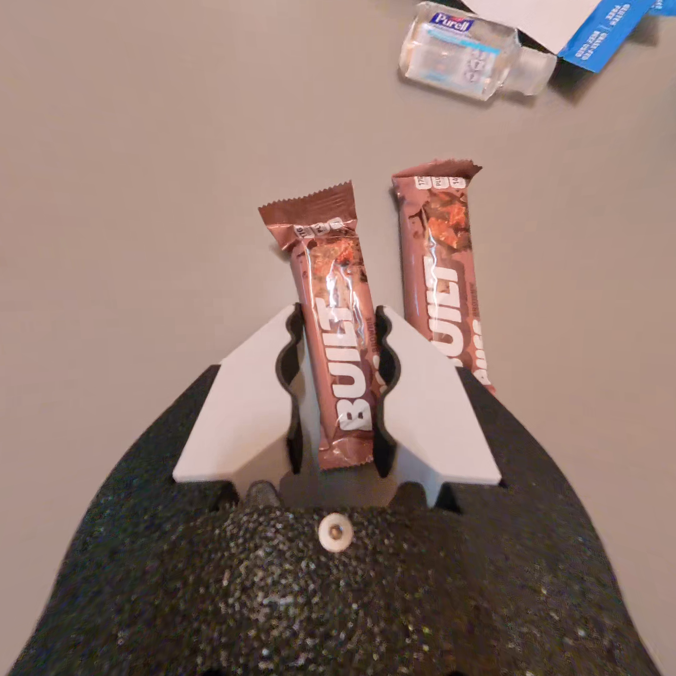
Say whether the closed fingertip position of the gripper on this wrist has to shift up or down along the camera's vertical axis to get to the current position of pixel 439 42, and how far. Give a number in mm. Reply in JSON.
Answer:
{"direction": "up", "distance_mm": 154}

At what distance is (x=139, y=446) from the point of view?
69mm

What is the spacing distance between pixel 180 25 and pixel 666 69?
0.31 m

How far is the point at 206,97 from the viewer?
0.17m

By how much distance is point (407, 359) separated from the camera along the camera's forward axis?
9.9 centimetres

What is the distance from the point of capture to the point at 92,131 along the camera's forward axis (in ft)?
0.54

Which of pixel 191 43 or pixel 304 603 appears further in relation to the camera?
pixel 191 43

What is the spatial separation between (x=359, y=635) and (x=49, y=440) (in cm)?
17.9

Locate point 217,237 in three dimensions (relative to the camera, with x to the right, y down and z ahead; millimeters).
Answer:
(-67, -56, 158)

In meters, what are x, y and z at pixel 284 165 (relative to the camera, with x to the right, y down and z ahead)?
(-0.031, -0.100, 0.165)

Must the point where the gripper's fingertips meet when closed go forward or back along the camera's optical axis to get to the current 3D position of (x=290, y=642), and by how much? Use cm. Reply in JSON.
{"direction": "back", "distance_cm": 11.4}

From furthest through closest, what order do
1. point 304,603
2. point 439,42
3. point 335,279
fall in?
point 439,42 → point 335,279 → point 304,603

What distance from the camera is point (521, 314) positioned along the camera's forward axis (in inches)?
6.15

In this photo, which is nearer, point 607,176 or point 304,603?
point 304,603

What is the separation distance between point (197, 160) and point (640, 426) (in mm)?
282

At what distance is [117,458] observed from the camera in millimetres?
141

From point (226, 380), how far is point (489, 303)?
140 mm

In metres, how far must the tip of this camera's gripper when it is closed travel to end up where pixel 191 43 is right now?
0.19

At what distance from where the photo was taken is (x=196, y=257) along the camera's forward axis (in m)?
0.16

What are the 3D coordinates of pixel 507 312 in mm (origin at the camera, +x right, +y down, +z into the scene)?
(93, -14, 156)

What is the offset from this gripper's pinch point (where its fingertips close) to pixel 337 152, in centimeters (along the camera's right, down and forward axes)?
(0.0, -9.5, 1.5)

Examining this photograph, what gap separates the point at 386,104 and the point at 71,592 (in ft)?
0.77

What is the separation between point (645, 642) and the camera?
13.4cm

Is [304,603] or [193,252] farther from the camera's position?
[193,252]

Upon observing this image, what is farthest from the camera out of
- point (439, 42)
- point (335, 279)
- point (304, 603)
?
point (439, 42)

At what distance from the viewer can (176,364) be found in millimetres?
148

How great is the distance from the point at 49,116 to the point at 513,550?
0.28m
